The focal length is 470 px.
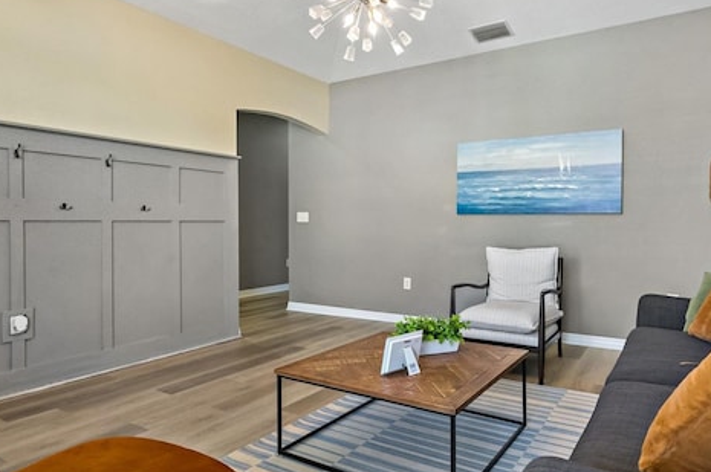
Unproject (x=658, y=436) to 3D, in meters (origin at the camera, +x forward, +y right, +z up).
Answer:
(0.96, 0.64, -0.42)

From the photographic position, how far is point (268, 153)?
7353 mm

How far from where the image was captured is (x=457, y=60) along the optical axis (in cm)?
472

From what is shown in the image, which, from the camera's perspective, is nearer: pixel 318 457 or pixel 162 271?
pixel 318 457

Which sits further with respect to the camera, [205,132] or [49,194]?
[205,132]

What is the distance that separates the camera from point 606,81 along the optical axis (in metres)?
3.93

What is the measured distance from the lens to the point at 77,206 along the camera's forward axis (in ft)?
11.6

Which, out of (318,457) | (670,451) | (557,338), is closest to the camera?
(670,451)

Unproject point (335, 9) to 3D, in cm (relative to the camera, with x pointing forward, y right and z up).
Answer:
(437, -17, 209)

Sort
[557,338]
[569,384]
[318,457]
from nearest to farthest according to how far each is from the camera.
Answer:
[318,457] → [569,384] → [557,338]

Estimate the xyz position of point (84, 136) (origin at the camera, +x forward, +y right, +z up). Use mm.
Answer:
(3552, -1918, 713)

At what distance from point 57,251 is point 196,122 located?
1.54 m

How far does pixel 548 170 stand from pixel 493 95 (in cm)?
94

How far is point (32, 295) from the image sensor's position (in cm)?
331

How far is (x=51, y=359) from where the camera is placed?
3.39 meters

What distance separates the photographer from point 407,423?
8.46 ft

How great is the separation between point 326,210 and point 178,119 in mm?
2076

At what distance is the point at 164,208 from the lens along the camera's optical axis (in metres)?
4.07

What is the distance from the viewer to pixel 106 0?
3.67 metres

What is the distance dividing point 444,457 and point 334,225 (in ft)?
12.3

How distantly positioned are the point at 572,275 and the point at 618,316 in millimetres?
504

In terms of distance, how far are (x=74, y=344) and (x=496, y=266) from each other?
3.27 metres

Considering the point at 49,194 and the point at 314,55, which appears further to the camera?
the point at 314,55
